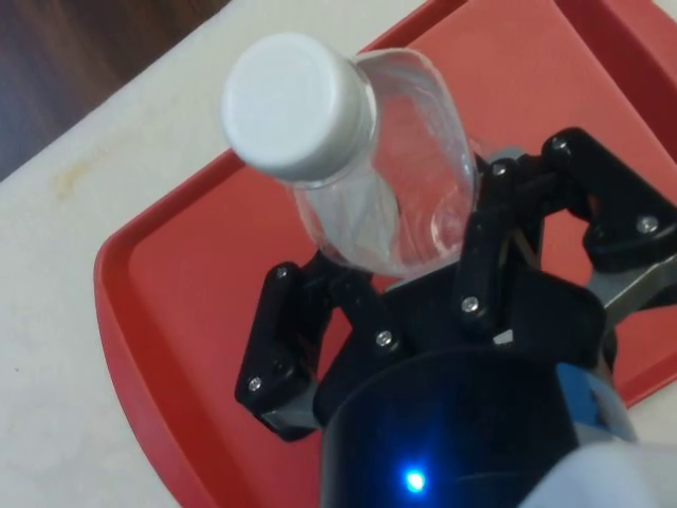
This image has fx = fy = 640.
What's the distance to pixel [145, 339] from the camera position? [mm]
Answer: 419mm
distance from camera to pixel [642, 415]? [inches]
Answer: 15in
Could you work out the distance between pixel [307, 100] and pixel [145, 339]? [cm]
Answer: 32cm
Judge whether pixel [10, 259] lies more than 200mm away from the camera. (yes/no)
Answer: yes
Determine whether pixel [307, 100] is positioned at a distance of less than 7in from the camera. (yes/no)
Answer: yes
